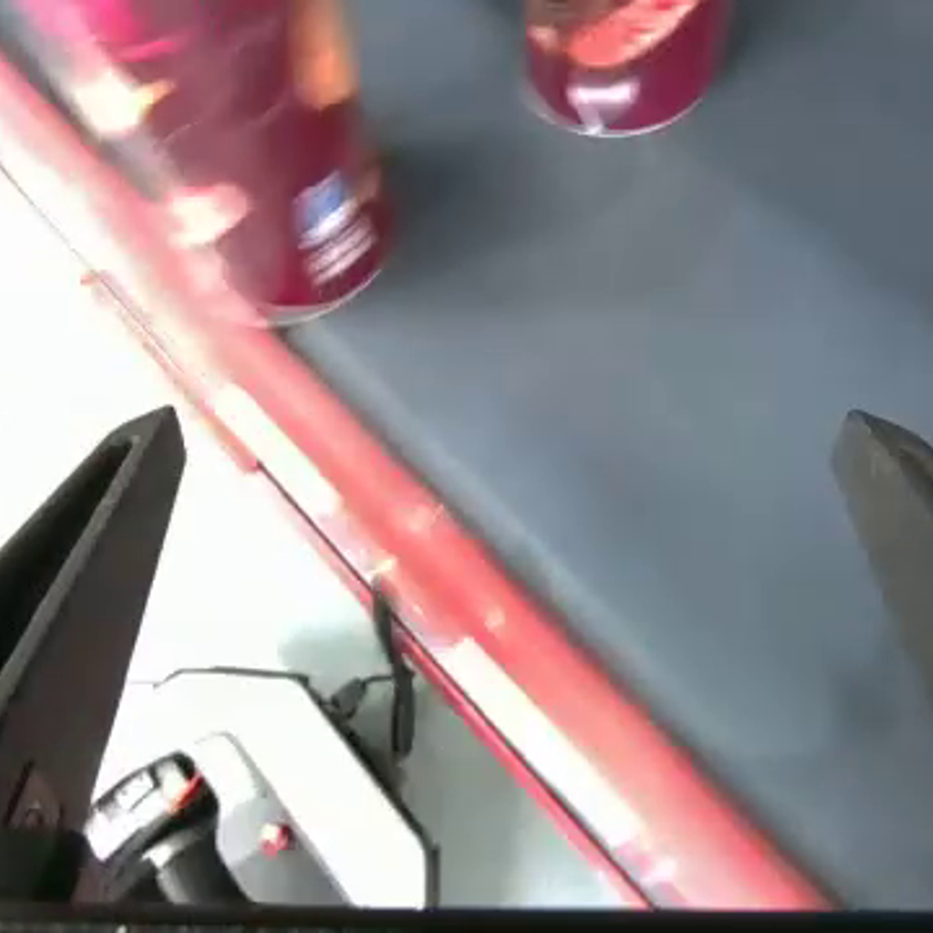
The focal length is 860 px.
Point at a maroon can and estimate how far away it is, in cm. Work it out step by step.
Pixel: (625, 53)
Edges: (529, 68), (714, 68)
Size in pixels = 714 - 529 = 185 px
Physical size ≈ 5.9 cm
Depth = focal length * physical size / size in pixels = 860 * 5.9 / 185 = 27.4 cm
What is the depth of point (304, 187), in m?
0.223
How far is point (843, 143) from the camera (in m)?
0.274
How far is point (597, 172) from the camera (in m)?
0.283
